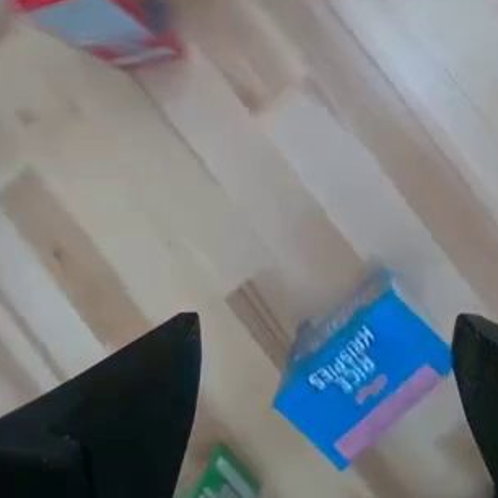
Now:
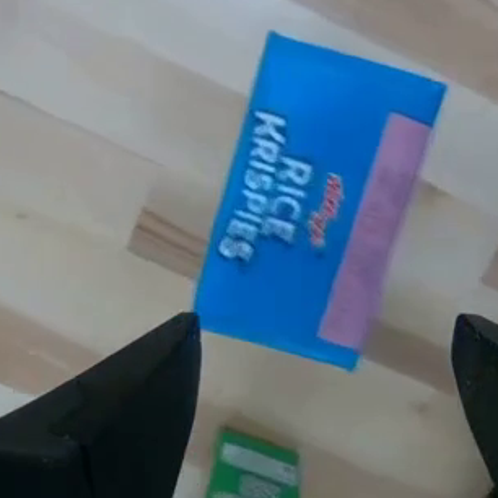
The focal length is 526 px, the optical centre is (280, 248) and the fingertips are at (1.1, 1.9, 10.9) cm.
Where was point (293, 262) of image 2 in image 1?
[347, 406]
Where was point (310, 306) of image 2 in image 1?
[338, 428]
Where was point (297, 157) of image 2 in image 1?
[370, 357]
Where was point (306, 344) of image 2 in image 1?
[325, 445]
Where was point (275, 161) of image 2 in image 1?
[359, 353]
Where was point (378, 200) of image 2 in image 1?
[398, 399]
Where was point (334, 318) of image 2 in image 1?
[347, 440]
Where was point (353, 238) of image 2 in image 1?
[377, 409]
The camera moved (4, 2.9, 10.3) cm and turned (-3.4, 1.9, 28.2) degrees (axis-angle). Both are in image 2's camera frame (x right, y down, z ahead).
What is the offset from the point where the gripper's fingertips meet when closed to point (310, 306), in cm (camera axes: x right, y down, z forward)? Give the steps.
In image 1: (338, 428)
Lens distortion: small
Corrected for the turn = (338, 428) rotated by (3.4, -1.9, -28.2) degrees = (389, 351)
Disparity in x = 389 − 310 = 79 px
Pixels from centre = 389 − 280 = 109 px
Depth = (focal length × move right − pixels from centre × move ahead) / disparity = (526 × 4 − 109 × 10.3) / 79 = (2104 − 1122.7) / 79 = 981.3 / 79 = 12.4 cm
Right of the camera = (x − centre x) × depth / focal length = (310 − 280) × 12.4 / 526 = 0.7 cm
Down from the camera = (y − centre y) × depth / focal length = (306 − 248) × 12.4 / 526 = 1.4 cm
Offset = (right, down, depth) − fingertips = (0.7, 1.4, 12.4) − (1.1, 1.9, 10.9) = (-0.4, -0.5, 1.5) cm
Between the fingers? no
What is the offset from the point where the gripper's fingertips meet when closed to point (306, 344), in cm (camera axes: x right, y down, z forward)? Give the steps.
In image 1: (325, 445)
Lens distortion: small
Corrected for the turn = (325, 445) rotated by (3.4, -1.9, -28.2) degrees = (386, 371)
Disparity in x = 386 − 306 = 80 px
Pixels from centre = 386 − 280 = 106 px
Depth = (focal length × move right − pixels from centre × move ahead) / disparity = (526 × 4 − 106 × 10.3) / 80 = (2104 − 1091.8) / 80 = 1012.2 / 80 = 12.7 cm
Right of the camera = (x − centre x) × depth / focal length = (306 − 280) × 12.7 / 526 = 0.6 cm
Down from the camera = (y − centre y) × depth / focal length = (344 − 248) × 12.7 / 526 = 2.3 cm
Offset = (right, down, depth) − fingertips = (0.6, 2.3, 12.7) − (1.1, 1.9, 10.9) = (-0.5, 0.4, 1.8) cm
Between the fingers? maybe
